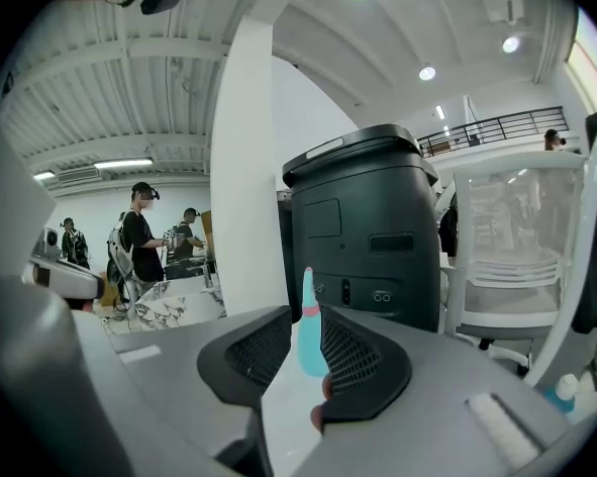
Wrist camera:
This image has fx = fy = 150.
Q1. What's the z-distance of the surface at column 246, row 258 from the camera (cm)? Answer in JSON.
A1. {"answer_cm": 52.8}

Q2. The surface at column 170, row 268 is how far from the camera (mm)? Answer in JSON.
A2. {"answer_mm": 1243}

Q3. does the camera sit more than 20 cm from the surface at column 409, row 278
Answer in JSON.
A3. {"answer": true}

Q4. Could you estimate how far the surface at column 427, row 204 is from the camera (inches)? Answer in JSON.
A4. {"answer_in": 13.4}

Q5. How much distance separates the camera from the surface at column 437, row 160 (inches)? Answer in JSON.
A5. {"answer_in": 129.2}

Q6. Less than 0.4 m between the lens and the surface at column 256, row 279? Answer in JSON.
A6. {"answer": false}

